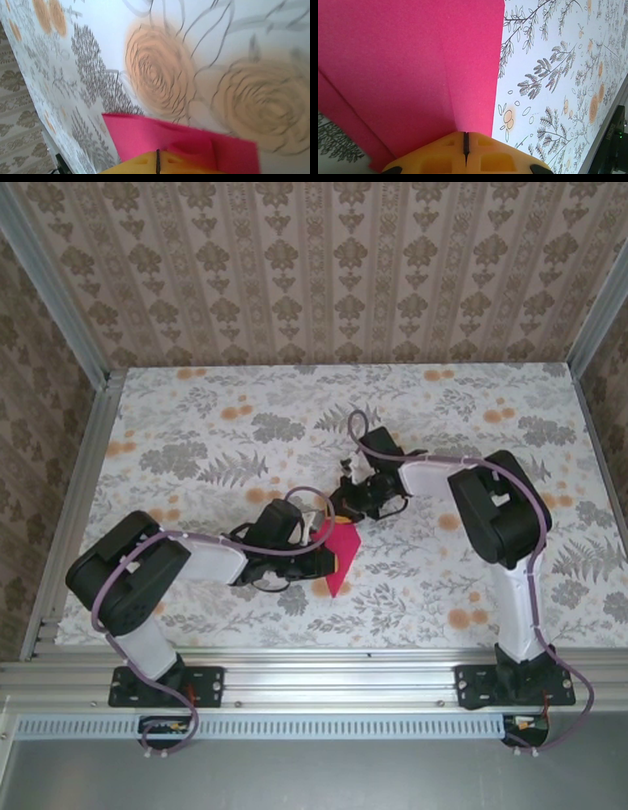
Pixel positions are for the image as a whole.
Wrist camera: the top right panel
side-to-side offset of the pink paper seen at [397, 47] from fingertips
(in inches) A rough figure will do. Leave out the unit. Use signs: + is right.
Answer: -1
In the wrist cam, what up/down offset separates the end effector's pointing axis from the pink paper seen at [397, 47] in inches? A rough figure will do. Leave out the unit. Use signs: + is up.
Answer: +2
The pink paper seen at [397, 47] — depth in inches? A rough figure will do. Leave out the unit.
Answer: 3
